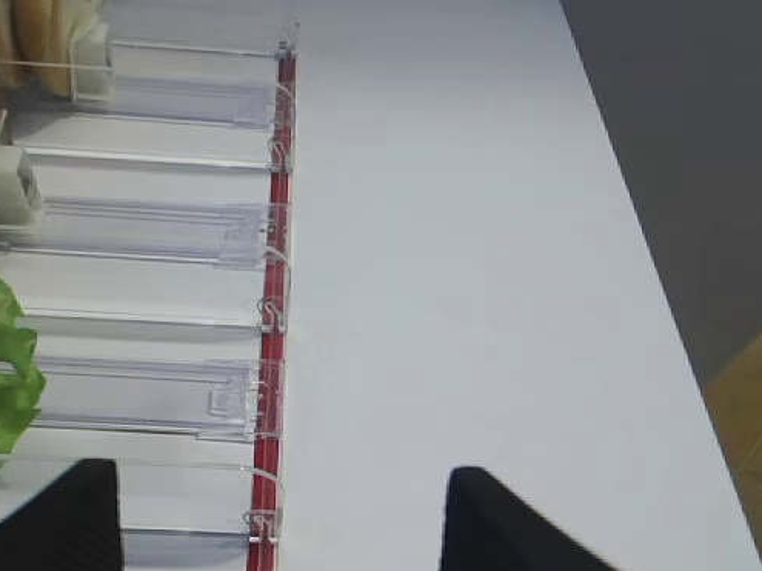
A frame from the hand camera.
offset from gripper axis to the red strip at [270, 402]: 0.8 centimetres to the left / 7.9 centimetres down
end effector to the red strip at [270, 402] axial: 19.8 centimetres
